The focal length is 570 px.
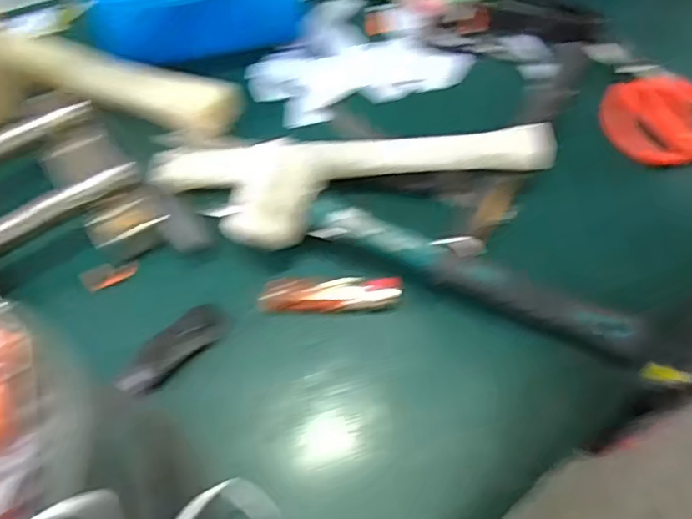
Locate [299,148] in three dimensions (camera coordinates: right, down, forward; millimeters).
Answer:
(-34, -82, 416)

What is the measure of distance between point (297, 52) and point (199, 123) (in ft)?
0.45

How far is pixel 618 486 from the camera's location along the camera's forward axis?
96.7cm

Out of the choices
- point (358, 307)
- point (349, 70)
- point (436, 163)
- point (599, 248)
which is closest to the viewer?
point (358, 307)

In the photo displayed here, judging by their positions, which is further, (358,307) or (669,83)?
(669,83)

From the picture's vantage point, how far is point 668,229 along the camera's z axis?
53.0cm

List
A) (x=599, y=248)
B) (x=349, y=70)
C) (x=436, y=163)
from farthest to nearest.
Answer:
(x=349, y=70) → (x=599, y=248) → (x=436, y=163)

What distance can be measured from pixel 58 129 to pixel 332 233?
0.860 feet

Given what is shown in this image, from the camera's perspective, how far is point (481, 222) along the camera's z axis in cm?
43.8

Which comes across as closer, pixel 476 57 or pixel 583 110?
pixel 583 110

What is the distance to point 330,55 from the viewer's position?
0.56 m

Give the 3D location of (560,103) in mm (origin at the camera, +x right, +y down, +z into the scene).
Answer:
(182, -133, 482)

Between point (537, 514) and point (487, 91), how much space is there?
74.4 cm

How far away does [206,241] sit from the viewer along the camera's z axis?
0.43 metres

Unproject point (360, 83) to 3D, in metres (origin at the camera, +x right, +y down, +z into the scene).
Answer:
(0.013, -0.165, 0.533)

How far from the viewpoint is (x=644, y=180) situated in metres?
0.52

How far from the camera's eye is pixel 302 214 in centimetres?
41.7

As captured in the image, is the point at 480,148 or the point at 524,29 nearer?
the point at 480,148

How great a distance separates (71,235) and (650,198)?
0.50 meters

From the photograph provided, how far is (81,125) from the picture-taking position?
491mm

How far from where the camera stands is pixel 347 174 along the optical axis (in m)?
0.43

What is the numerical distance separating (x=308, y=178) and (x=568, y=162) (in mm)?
228

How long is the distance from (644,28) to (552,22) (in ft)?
0.61
